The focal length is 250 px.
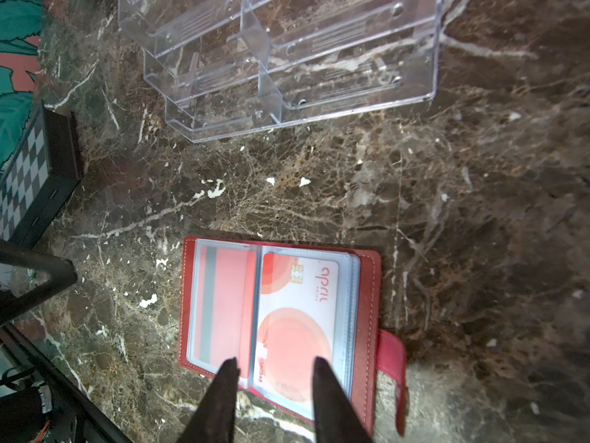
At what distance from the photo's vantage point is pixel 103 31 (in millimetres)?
344

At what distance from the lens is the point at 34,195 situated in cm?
32.6

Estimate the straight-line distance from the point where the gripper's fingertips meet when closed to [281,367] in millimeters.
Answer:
78

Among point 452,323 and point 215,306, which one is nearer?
point 452,323

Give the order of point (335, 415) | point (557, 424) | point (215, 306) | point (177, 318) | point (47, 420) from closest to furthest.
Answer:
point (335, 415)
point (557, 424)
point (215, 306)
point (177, 318)
point (47, 420)

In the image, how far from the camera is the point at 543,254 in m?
0.122

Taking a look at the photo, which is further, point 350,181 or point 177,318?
point 177,318

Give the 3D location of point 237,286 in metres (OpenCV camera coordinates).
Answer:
(-0.044, 0.046, 0.182)

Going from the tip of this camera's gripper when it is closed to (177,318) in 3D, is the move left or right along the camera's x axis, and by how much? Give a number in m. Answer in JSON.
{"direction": "left", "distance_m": 0.101}

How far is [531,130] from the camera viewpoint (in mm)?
128

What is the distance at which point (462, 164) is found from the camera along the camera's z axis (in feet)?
0.454

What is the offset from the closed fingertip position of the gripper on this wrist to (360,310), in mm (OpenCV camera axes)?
(47, -5, 54)

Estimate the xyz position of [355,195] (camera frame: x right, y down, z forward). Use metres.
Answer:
(0.037, -0.015, 0.161)

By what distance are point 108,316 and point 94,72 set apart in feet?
1.071

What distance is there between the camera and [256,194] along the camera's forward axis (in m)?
0.196

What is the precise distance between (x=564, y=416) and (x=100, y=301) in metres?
0.400

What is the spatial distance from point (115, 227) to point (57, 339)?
213 millimetres

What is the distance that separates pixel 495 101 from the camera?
135 mm

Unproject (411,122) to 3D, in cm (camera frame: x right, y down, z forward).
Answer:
(6.6, -5.3, 15.1)

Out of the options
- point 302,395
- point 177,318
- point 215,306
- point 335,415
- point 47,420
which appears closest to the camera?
point 335,415

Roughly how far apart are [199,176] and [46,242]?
14.64 inches

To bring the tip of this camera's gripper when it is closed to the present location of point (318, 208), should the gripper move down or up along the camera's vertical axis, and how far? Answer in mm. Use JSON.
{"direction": "up", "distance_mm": 61}

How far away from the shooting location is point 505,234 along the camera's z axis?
0.128 metres

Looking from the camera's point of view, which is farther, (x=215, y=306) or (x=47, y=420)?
(x=47, y=420)

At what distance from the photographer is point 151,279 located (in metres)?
0.246

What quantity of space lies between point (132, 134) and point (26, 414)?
36.3cm

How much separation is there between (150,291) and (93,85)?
31.2 cm
